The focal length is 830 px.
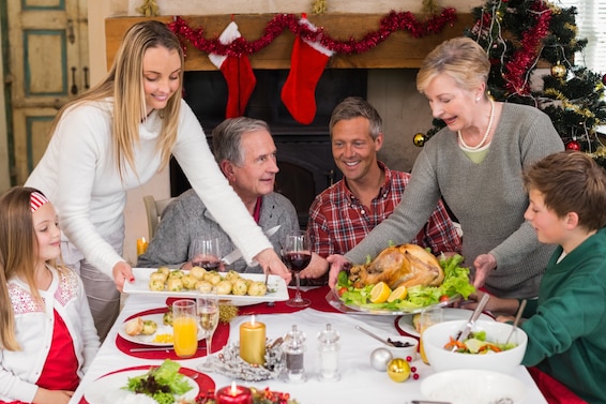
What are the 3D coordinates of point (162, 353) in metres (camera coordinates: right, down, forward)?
(-0.32, 0.34, 1.87)

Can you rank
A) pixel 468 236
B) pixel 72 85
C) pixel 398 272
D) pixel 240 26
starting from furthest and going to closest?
pixel 72 85, pixel 240 26, pixel 468 236, pixel 398 272

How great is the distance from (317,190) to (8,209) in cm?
279

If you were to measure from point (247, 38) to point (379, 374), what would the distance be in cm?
299

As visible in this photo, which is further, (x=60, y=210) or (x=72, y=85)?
(x=72, y=85)

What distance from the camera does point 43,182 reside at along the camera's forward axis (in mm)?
2412

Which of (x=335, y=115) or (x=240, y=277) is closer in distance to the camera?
(x=240, y=277)

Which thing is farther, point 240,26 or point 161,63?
point 240,26

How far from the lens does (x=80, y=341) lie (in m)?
2.14

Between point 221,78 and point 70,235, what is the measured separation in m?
2.67

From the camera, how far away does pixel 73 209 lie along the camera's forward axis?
2196 millimetres

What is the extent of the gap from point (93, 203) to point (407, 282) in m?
0.96

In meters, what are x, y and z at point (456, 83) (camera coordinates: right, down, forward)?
(0.41, -0.32, 2.24)

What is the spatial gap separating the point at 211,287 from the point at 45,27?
5.35 meters

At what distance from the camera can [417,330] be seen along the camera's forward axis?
1.98 m

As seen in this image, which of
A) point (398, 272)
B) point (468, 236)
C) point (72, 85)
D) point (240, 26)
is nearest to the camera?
point (398, 272)

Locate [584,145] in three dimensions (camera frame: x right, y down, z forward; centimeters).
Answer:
(128, -26, 381)

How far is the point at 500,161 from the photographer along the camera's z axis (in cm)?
231

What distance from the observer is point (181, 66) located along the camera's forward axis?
2308mm

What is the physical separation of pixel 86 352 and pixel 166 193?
258 cm

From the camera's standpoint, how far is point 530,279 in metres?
2.41

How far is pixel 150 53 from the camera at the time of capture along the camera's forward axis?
7.23 ft

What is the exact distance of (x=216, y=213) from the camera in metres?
2.48
